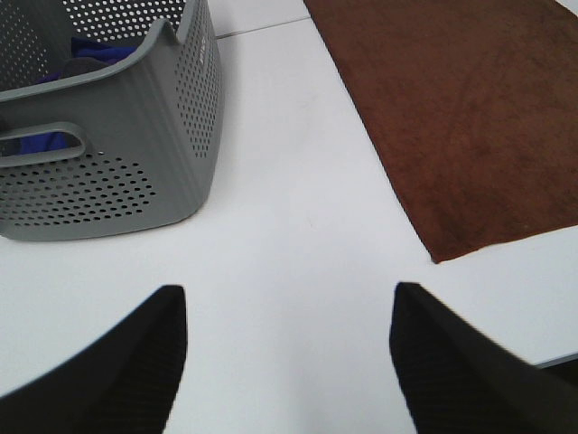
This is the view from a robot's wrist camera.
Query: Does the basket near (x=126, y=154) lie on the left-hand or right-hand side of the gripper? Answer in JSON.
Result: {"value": "left"}
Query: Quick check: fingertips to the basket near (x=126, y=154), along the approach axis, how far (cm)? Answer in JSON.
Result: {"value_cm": 26.9}
